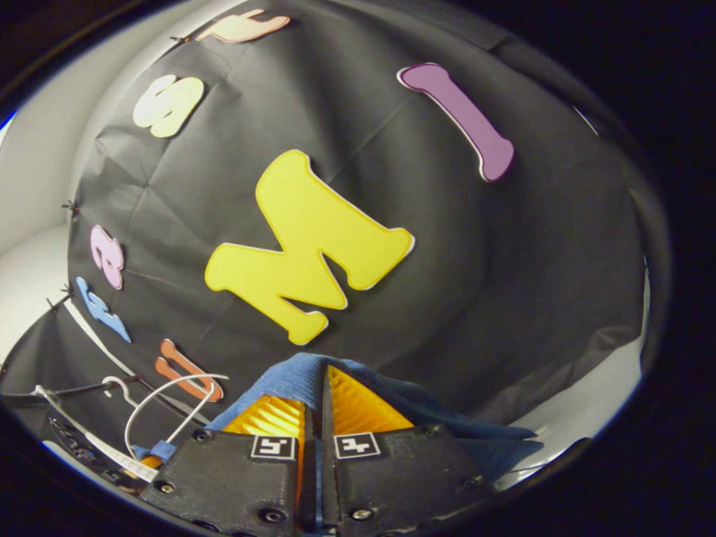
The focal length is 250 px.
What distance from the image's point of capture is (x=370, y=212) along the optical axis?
39.2cm

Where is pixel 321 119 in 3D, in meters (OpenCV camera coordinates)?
(-0.048, -0.285, 0.330)

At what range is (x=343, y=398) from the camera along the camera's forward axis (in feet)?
0.324

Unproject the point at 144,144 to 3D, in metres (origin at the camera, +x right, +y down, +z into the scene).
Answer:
(-0.469, -0.344, 0.311)

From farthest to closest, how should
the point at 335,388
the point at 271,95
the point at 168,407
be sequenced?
the point at 168,407, the point at 271,95, the point at 335,388

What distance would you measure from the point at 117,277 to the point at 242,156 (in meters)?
0.560

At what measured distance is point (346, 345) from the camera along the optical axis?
1.620 ft

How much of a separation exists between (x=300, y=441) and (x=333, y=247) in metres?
0.366

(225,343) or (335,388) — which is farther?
(225,343)

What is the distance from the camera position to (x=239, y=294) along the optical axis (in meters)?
0.443

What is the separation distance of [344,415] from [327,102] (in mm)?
459

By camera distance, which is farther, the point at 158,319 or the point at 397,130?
the point at 158,319

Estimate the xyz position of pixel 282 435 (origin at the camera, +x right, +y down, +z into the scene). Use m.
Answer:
(-0.025, 0.072, 0.066)

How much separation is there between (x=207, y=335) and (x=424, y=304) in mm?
514

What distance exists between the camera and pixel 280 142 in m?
0.342

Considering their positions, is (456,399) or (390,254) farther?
(456,399)

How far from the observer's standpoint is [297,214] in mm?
387

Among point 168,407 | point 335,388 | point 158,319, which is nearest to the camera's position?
point 335,388

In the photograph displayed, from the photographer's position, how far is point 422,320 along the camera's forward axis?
1.554ft

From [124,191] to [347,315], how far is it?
25.56 inches

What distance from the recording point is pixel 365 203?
0.387 metres

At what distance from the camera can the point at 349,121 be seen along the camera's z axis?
33.4 centimetres

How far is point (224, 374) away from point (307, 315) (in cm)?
36.7
